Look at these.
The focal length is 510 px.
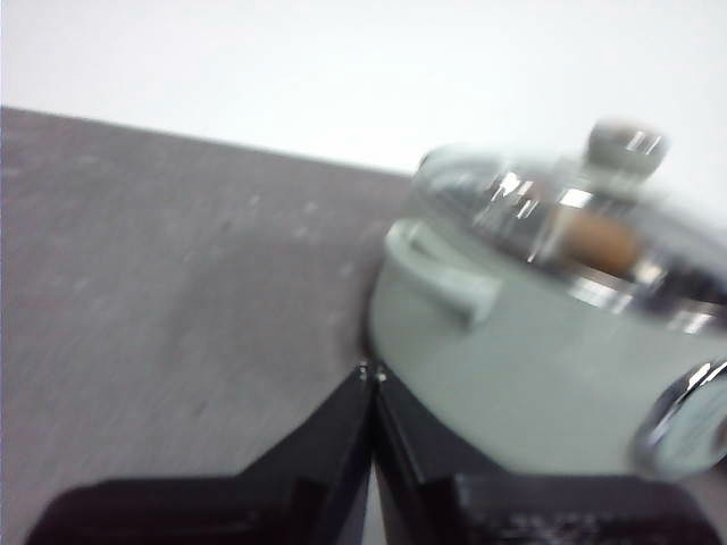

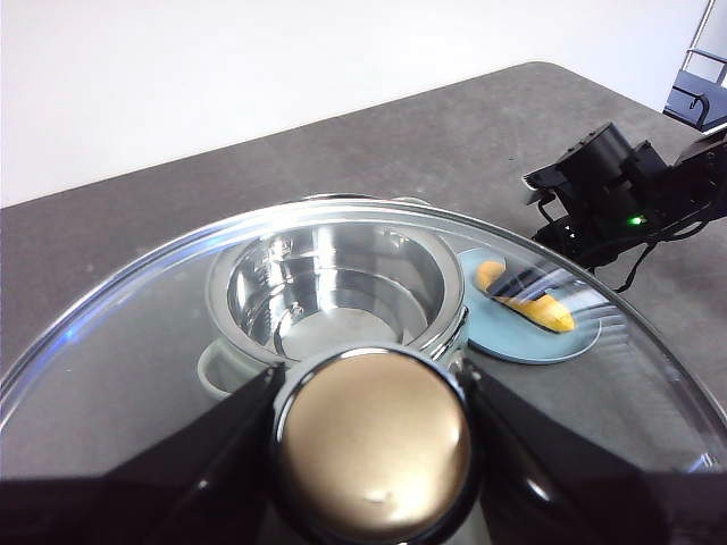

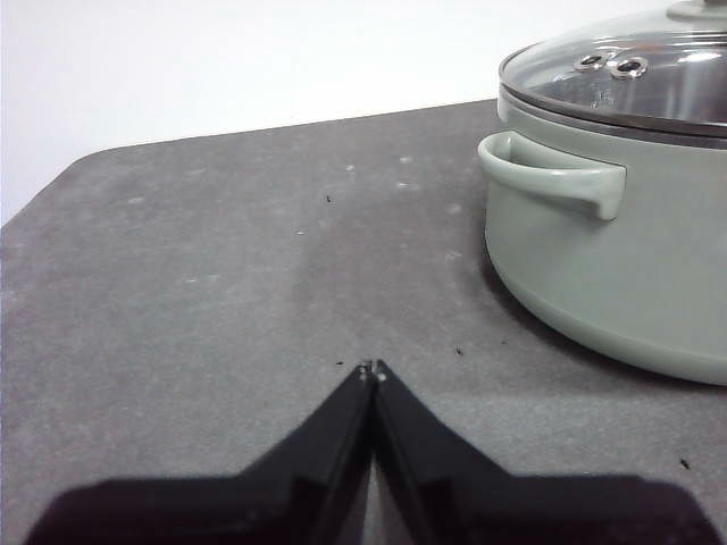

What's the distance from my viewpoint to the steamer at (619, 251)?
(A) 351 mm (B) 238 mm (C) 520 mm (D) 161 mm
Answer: B
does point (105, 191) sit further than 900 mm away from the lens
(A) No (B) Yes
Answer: A
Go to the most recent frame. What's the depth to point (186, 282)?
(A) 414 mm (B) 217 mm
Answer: A
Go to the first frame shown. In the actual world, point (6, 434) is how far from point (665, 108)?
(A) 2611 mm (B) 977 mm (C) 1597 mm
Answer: B
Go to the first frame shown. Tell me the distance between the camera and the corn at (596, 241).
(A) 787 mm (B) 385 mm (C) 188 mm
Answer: B
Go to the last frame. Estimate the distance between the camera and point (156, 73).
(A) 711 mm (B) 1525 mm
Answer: A
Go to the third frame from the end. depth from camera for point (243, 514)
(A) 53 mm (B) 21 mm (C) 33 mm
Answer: A
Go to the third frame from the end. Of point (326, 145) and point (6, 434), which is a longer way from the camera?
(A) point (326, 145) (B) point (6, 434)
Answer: A
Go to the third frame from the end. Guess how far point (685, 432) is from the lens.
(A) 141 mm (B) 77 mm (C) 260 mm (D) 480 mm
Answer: C
